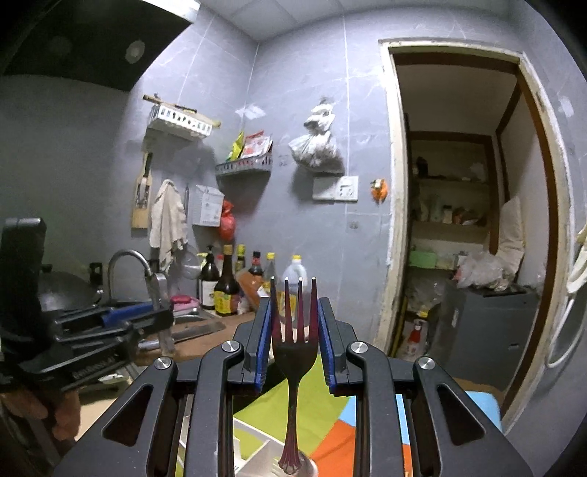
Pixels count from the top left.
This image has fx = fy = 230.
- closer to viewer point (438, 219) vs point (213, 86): point (213, 86)
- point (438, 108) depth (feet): 4
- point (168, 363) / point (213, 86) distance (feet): 4
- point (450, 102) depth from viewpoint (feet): 4
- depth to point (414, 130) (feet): 5
